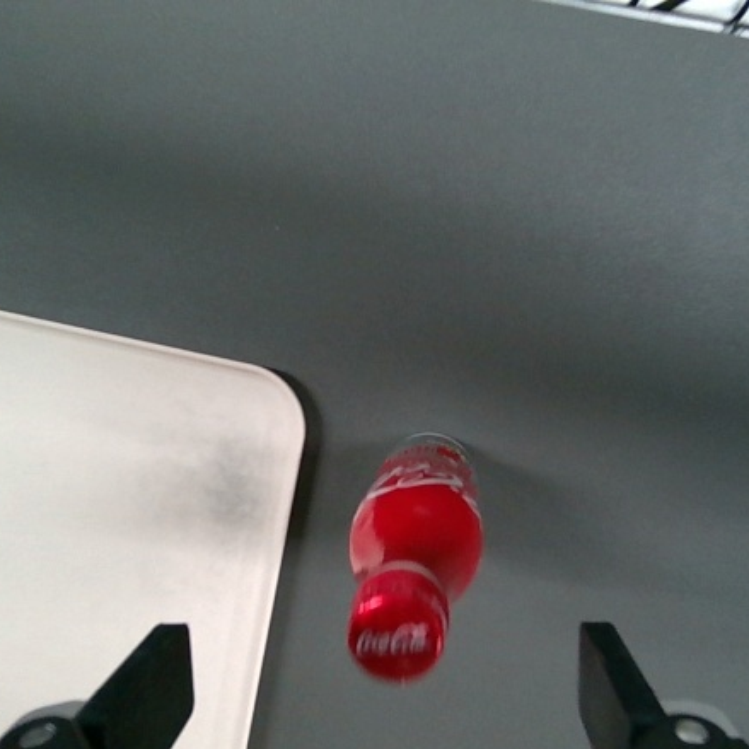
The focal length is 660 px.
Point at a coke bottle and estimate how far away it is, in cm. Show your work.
Pixel: (417, 529)
Endpoints: (350, 555), (478, 558)
Apparent size = sqrt((478 - 350)^2 + (558 - 555)^2) = 128 px
True size ≈ 4.6 cm
Depth = focal length * true size / apparent size = 660 * 4.6 / 128 = 23.7 cm
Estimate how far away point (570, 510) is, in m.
0.357
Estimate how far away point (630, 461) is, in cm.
35.2
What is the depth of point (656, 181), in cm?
33.5
